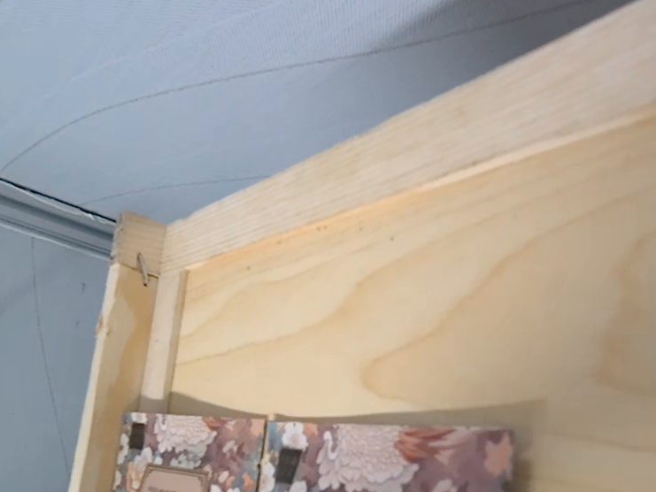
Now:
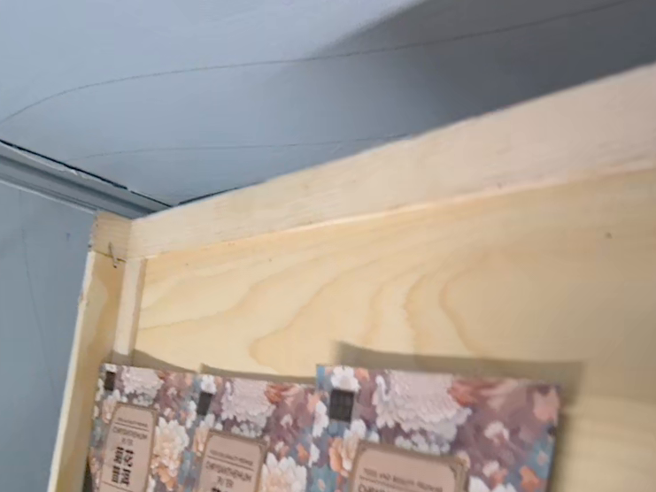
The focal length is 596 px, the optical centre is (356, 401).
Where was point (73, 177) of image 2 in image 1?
[90, 222]
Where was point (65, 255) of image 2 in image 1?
[80, 305]
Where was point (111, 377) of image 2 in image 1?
[138, 430]
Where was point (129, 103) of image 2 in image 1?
[154, 126]
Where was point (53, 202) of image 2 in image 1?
[68, 249]
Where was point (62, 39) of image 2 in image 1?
[80, 46]
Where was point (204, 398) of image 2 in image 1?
[284, 455]
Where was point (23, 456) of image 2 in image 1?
out of view
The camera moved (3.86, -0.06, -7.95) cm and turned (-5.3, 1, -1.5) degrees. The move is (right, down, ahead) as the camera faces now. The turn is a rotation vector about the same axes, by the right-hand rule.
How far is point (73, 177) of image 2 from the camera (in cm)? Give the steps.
In image 1: (90, 222)
Lens distortion: small, but non-square pixels can throw off triangulation
Depth by eye ≈ 69.0 cm
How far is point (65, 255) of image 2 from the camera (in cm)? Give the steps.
In image 1: (80, 305)
Lens distortion: small, but non-square pixels can throw off triangulation
Depth by eye ≈ 72.1 cm
